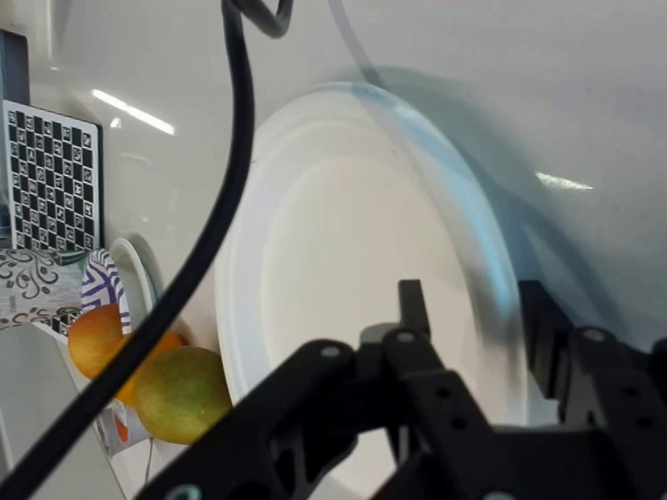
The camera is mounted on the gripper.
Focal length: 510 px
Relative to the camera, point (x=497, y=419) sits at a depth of 15.3 centimeters.
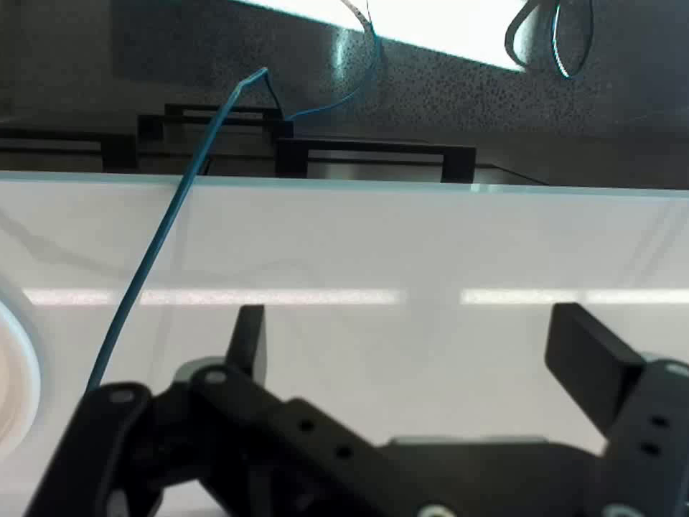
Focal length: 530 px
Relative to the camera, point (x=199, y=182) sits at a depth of 43.5 centimeters.
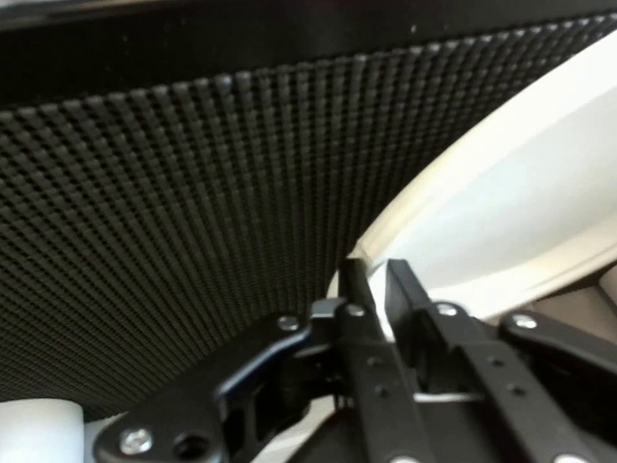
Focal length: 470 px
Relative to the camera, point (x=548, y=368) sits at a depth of 11.5 centimeters.
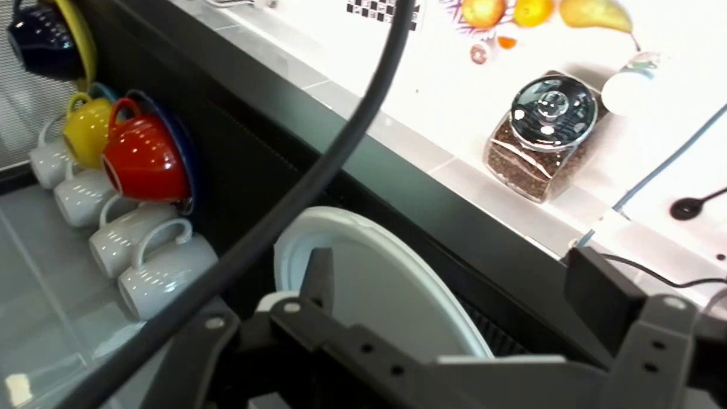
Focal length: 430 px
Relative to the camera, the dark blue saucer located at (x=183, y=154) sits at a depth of 41.9 centimeters.
